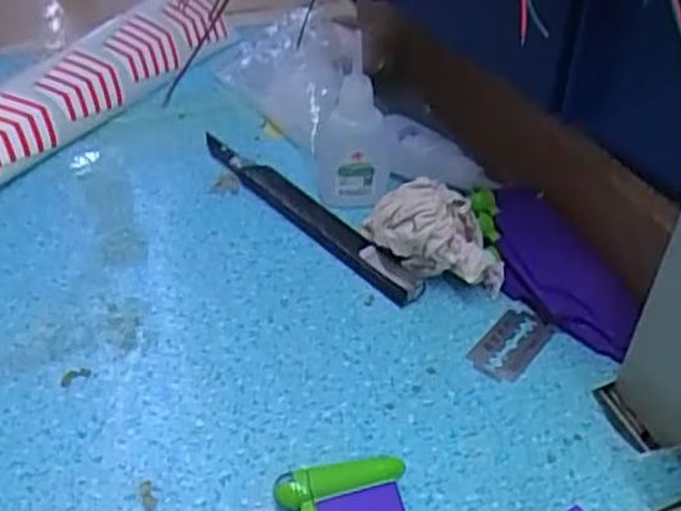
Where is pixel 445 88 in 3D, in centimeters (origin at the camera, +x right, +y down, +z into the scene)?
(5.9, -9.3, 44.0)

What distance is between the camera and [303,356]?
32.2cm

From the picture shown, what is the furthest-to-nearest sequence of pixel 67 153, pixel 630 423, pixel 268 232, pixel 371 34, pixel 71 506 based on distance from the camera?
pixel 371 34 → pixel 67 153 → pixel 268 232 → pixel 630 423 → pixel 71 506

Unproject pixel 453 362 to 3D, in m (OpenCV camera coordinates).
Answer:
(0.046, 0.043, 0.319)

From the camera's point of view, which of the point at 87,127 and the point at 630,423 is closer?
the point at 630,423

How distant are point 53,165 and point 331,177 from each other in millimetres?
147

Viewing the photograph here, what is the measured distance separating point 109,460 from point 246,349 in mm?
70

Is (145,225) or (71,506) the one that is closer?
(71,506)

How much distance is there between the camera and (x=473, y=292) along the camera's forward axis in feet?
1.14

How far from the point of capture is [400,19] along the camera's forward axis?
0.46 m

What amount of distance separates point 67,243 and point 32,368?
75 mm

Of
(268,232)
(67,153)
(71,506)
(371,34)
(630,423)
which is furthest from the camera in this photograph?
(371,34)

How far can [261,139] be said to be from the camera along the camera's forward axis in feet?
1.49

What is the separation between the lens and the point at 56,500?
10.55 inches

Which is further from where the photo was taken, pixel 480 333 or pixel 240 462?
pixel 480 333

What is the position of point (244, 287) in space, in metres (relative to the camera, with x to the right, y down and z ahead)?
(-0.042, 0.014, 0.352)

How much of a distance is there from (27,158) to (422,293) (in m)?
0.22

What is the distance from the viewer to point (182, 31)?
0.48 metres

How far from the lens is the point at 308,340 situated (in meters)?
0.33

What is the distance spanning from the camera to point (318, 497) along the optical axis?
10.24 inches

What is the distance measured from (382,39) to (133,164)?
0.554 feet

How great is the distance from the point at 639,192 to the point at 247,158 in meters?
0.20

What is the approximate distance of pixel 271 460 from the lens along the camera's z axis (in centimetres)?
28.4
